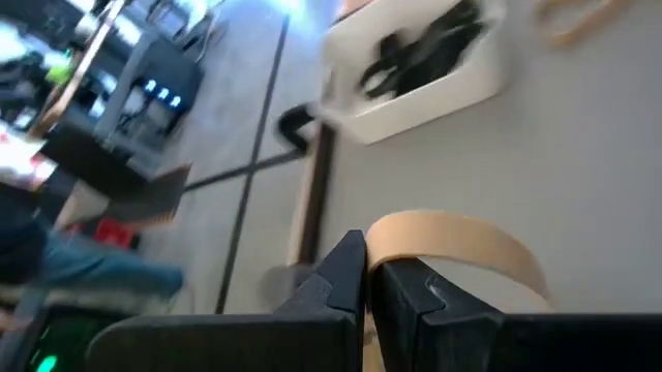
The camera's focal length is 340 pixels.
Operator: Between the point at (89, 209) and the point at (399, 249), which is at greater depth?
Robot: the point at (89, 209)
